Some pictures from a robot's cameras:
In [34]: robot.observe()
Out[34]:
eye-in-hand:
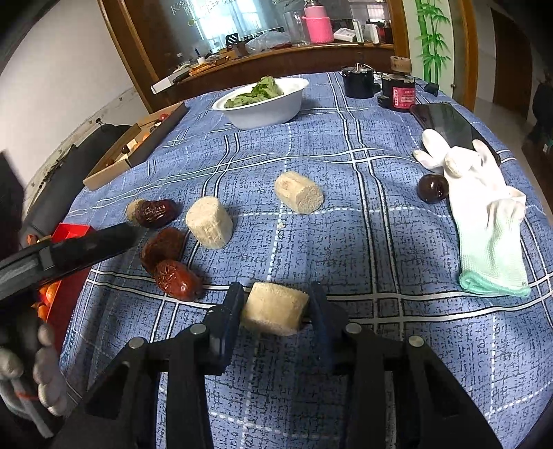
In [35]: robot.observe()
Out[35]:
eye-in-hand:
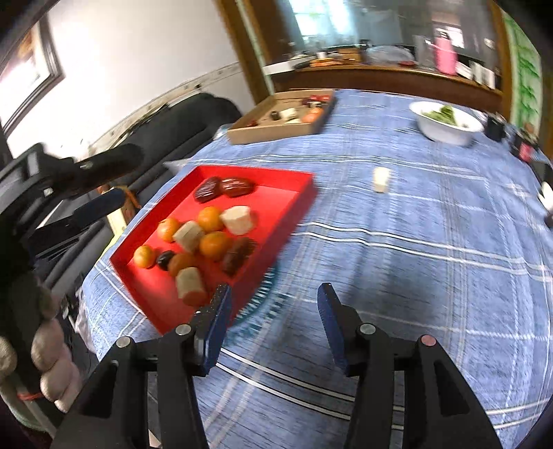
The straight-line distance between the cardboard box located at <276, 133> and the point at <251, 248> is 276 mm.
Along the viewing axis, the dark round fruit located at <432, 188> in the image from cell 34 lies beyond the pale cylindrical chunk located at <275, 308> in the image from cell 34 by 29 mm.
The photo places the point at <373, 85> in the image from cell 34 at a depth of 279 mm.
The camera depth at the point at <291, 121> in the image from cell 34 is 273 mm.
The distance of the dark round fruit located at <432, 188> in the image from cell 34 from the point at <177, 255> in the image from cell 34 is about 212 mm.
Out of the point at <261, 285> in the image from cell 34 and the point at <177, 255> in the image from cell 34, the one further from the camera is the point at <177, 255> in the image from cell 34.
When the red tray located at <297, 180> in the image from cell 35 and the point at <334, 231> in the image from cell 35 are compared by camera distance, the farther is the red tray located at <297, 180> in the image from cell 35.
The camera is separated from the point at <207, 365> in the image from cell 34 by 64 mm.
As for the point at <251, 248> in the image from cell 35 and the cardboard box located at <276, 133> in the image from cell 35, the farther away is the cardboard box located at <276, 133> in the image from cell 35.
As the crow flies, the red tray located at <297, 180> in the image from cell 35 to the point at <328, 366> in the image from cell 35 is 207 mm.
